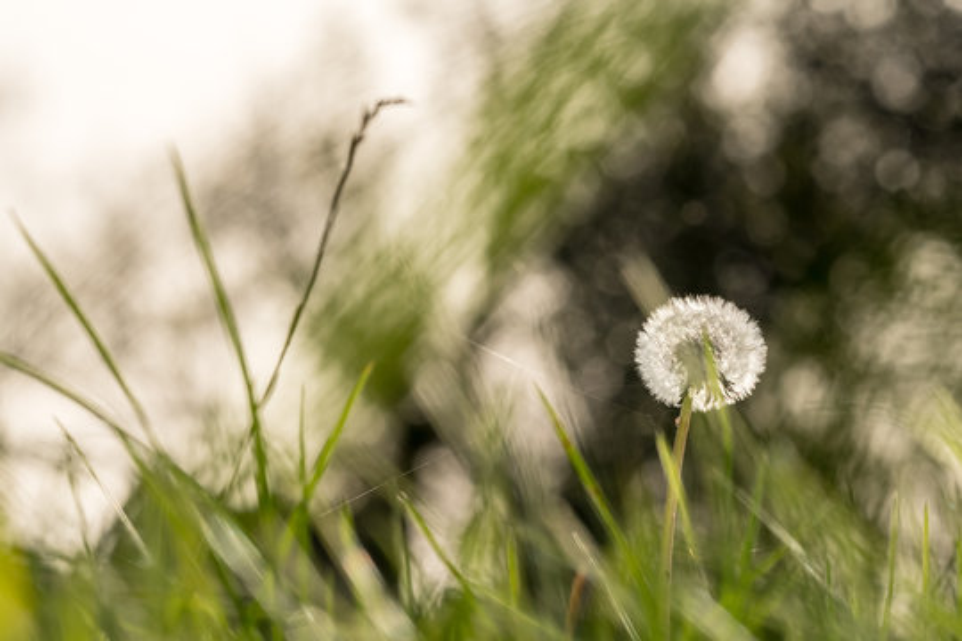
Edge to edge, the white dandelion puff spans 0.042 meters.
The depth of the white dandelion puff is 0.482 meters.
